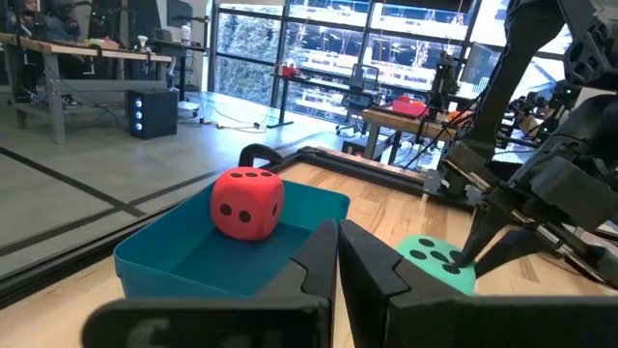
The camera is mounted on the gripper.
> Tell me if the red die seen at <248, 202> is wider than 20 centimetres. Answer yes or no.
No
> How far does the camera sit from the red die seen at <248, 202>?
39.7 centimetres
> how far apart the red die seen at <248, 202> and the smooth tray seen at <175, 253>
10.3 centimetres
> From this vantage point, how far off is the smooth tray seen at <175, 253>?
35.4 centimetres
